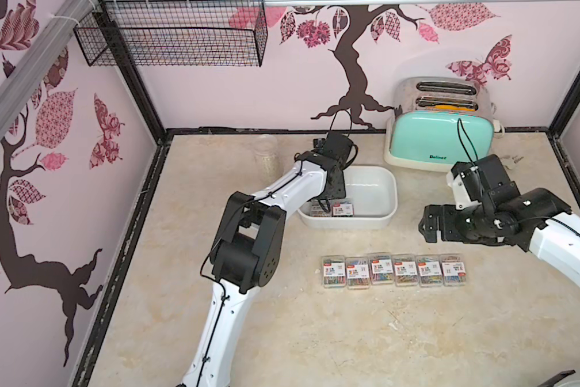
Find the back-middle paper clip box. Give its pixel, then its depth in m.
(430, 266), 0.932 m
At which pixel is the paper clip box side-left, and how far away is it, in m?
(358, 268), 0.930 m
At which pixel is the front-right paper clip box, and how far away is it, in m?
(454, 273), 0.928 m
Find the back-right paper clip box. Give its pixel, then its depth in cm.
(406, 266), 93.2 cm
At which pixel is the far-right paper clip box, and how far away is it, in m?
(381, 265), 0.935 m
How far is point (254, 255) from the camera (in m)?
0.626
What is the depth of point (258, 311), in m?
0.901
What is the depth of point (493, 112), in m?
1.165
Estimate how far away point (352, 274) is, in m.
0.925
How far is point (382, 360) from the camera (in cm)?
83.3
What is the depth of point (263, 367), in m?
0.837
